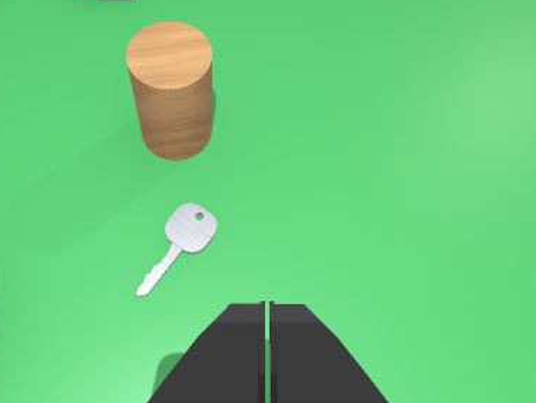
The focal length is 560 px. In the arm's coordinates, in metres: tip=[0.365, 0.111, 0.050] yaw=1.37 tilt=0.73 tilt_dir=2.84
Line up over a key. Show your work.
Key: at (182, 240)
Where the gripper would land if lowered straight down: (241, 380)
Error right in the picture: about -0.029 m
Error up in the picture: about 0.059 m
Picture right, in the arm's axes = (cos(yaw), sin(yaw)) = (cos(1.37), sin(1.37)) = (0.199, 0.980)
Picture up, in the arm's axes = (-sin(yaw), cos(yaw)) = (-0.980, 0.199)
Move = error right * picture right + error up * picture up = -0.029 * (0.199, 0.980) + 0.059 * (-0.980, 0.199) = (-0.064, -0.017) m
Goal = tip + move = (0.365, 0.111) + (-0.064, -0.017) = (0.301, 0.094) m
Length of the move = sqrt((-0.064)^2 + (-0.017)^2) = 0.066 m
Lined up to begin with (within 0.02 m)? 0.066 >= 0.02, so no
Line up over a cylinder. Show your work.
Cylinder: at (172, 88)
Where the gripper would land if lowered straight down: (241, 380)
Error right in the picture: about -0.034 m
Error up in the picture: about 0.103 m
Picture right, in the arm's axes = (cos(yaw), sin(yaw)) = (cos(1.37), sin(1.37)) = (0.199, 0.980)
Picture up, in the arm's axes = (-sin(yaw), cos(yaw)) = (-0.980, 0.199)
Move = error right * picture right + error up * picture up = -0.034 * (0.199, 0.980) + 0.103 * (-0.980, 0.199) = (-0.108, -0.013) m
Goal = tip + move = (0.365, 0.111) + (-0.108, -0.013) = (0.257, 0.098) m
Length of the move = sqrt((-0.108)^2 + (-0.013)^2) = 0.109 m
Lined up to begin with (within 0.02 m)? 0.109 >= 0.02, so no
